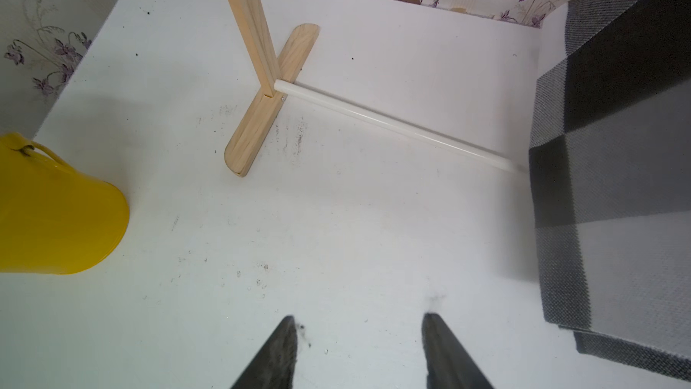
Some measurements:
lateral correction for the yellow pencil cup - 25 cm left
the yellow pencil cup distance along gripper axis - 12 cm
